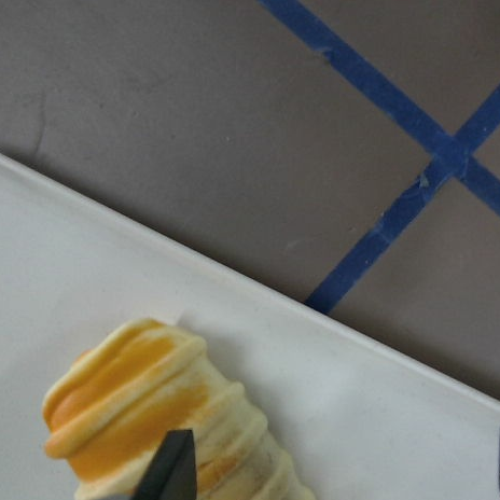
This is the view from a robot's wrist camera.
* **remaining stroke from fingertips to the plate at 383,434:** 3 cm
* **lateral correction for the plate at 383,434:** Right
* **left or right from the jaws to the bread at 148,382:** Left
